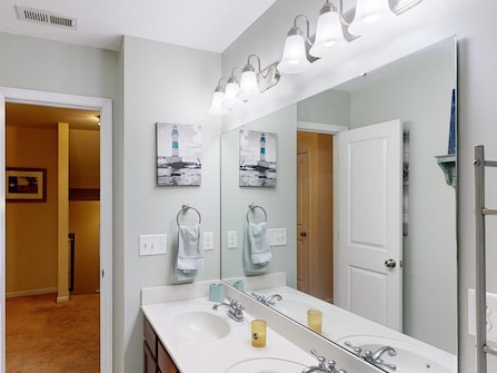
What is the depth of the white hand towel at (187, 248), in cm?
210.9
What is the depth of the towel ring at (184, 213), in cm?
218.6
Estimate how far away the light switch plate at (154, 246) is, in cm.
210.7
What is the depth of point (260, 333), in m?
1.46
